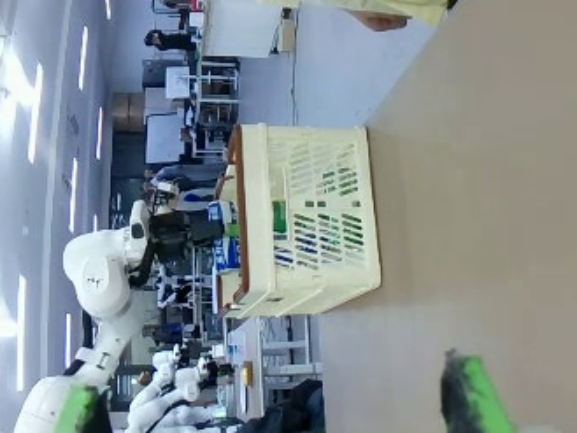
From the camera, how far is the basket at x=302, y=216 in inches? -> 32.5 inches.
From the camera, how far is pixel x=155, y=65 in inches? -> 189.7 inches.
From the camera, how far is pixel x=176, y=160 in inches? -> 190.3 inches.
From the camera, how far is pixel x=200, y=97 in inches? -> 191.4 inches.
